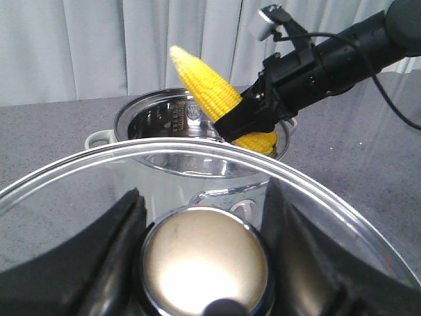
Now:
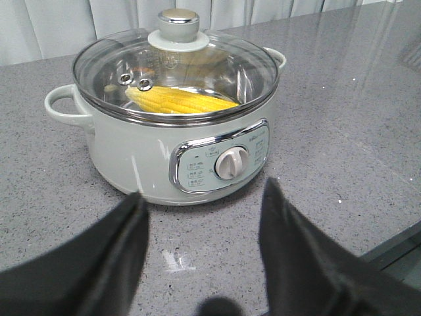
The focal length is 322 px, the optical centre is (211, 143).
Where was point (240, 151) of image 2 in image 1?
[250, 204]
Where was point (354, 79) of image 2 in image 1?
[360, 143]
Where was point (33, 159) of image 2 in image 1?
[61, 192]
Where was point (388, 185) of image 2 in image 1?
hidden
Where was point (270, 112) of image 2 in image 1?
hidden
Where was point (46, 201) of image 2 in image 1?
[69, 232]
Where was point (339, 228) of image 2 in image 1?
hidden
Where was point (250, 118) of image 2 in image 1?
[261, 177]
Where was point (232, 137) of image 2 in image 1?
[244, 190]
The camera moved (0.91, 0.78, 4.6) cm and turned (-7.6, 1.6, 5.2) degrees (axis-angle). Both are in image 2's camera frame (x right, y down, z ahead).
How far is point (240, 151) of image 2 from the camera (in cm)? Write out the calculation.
In image 1: (250, 204)
Lens distortion: small
Without the rotation = (250, 204) rotated by (7.6, -1.6, -5.2) degrees = (244, 157)
Shift in y = 157 - 151 = 6 px, too small to triangulate
Depth by eye: about 32.4 cm
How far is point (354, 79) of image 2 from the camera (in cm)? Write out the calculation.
In image 1: (360, 143)
Lens distortion: small
Without the rotation = (360, 143) rotated by (7.6, -1.6, -5.2) degrees = (348, 87)
Shift in y = 87 - 79 = 8 px, too small to triangulate
Depth by eye: about 66.2 cm
